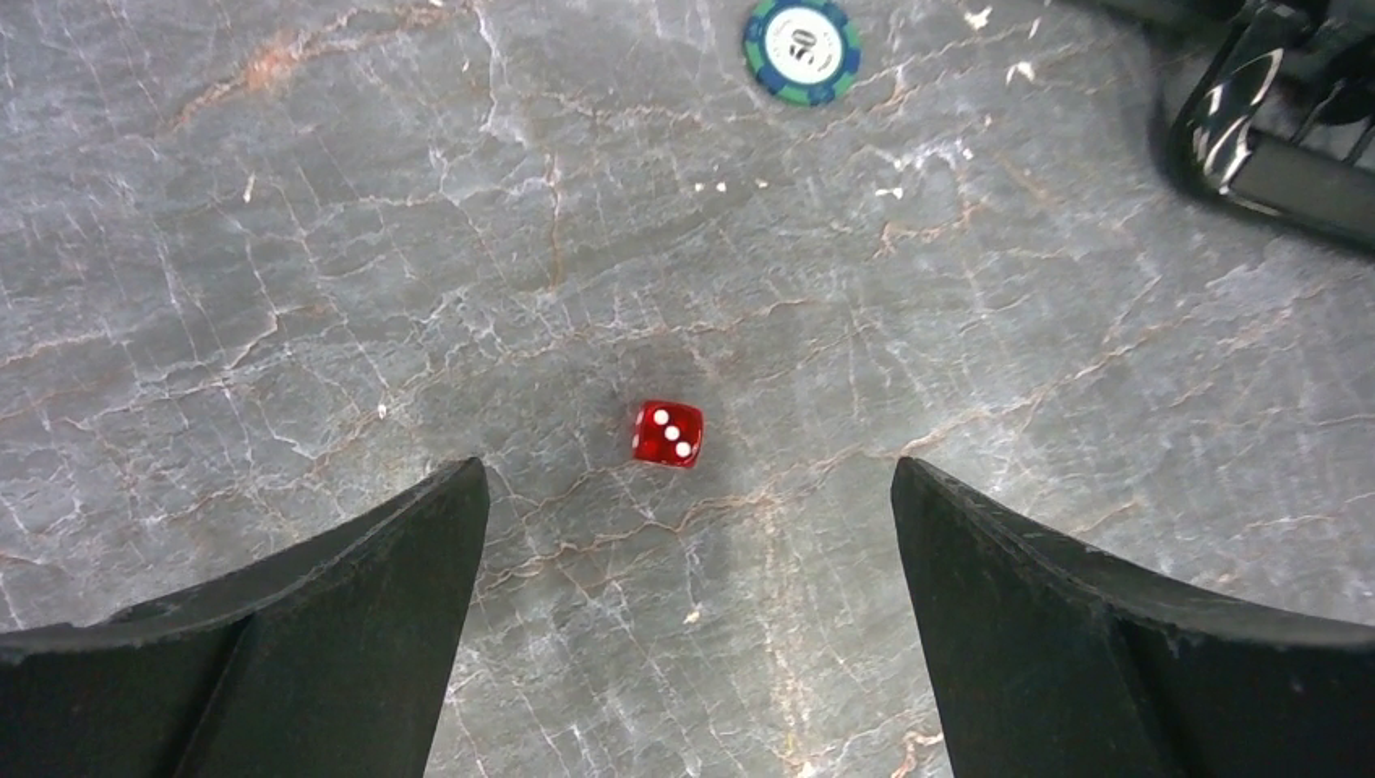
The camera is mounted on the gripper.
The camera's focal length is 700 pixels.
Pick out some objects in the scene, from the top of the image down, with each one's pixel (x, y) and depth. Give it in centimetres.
1. green poker chip: [805, 52]; 23.1 cm
2. red die: [667, 433]; 19.3 cm

